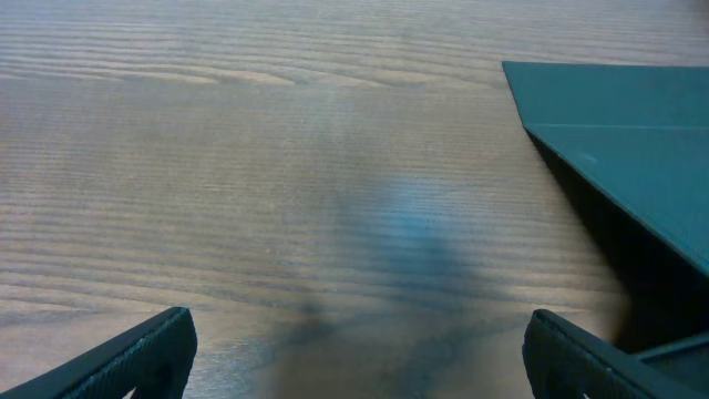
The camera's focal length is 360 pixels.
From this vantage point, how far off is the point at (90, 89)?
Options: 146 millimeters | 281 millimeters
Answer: 281 millimeters
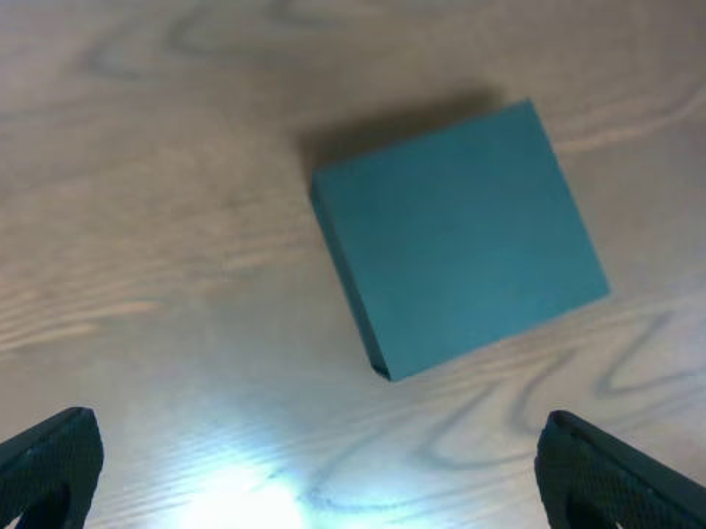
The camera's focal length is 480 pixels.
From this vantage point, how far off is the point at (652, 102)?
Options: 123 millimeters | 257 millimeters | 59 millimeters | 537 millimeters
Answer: 537 millimeters
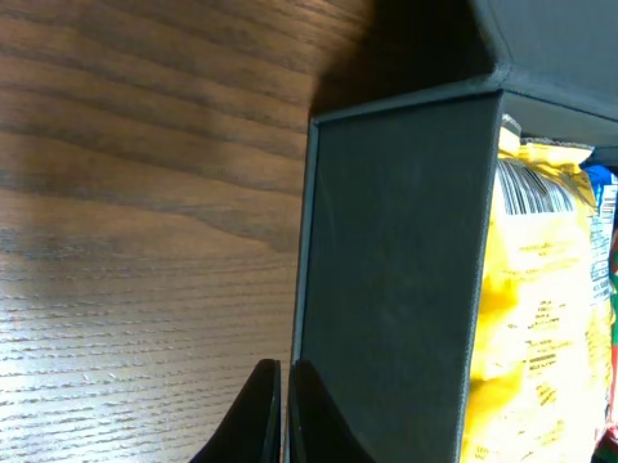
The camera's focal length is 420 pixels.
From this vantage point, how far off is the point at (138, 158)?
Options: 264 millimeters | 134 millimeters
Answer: 134 millimeters
